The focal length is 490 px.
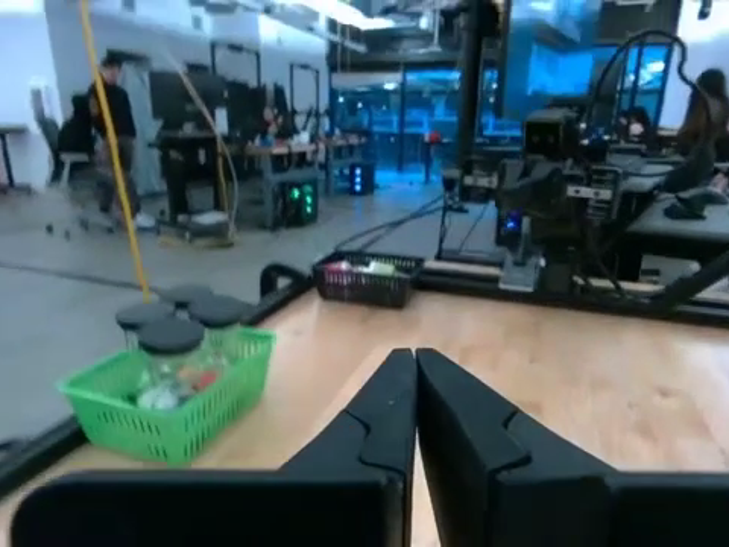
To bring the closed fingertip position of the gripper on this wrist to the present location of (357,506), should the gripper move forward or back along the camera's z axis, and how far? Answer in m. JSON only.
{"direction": "back", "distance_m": 0.074}

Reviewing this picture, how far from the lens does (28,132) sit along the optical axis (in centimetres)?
492.2

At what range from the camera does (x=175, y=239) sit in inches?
163.53

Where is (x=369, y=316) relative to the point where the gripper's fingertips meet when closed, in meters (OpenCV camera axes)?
(-0.003, 0.038, 0.556)

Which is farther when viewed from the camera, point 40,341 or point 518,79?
point 40,341

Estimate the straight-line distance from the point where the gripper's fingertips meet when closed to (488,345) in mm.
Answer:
496

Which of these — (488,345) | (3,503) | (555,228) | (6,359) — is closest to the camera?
(3,503)

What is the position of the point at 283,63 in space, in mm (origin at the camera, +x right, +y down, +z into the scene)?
(-808, -2094, 4907)

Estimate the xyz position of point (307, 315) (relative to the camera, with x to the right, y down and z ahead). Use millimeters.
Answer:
(-77, 57, 668)

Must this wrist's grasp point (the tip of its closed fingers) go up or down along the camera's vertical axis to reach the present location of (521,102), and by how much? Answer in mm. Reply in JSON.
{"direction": "up", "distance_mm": 415}

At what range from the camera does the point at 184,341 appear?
0.350 metres

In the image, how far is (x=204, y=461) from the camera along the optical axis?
0.375 metres

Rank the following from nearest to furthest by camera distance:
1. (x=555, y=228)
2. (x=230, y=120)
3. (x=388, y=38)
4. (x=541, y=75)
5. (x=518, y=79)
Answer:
(x=555, y=228), (x=518, y=79), (x=541, y=75), (x=230, y=120), (x=388, y=38)

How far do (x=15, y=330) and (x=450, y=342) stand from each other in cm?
266.7

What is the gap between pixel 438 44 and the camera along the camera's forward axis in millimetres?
4699

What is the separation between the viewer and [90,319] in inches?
103.07

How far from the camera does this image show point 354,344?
0.581 m

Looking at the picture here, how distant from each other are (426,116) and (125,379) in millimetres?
4684

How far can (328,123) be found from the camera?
4.977 metres

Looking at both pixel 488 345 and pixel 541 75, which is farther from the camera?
pixel 541 75

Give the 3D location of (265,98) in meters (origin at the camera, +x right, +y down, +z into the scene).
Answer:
(-0.896, -1.580, 4.442)

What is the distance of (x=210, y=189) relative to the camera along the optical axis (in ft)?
14.551

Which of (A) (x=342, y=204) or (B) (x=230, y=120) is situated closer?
(B) (x=230, y=120)

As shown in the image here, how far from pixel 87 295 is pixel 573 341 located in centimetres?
307.4

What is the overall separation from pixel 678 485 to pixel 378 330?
59.0cm

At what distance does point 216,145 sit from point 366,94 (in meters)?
1.553

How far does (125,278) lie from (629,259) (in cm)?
307.6
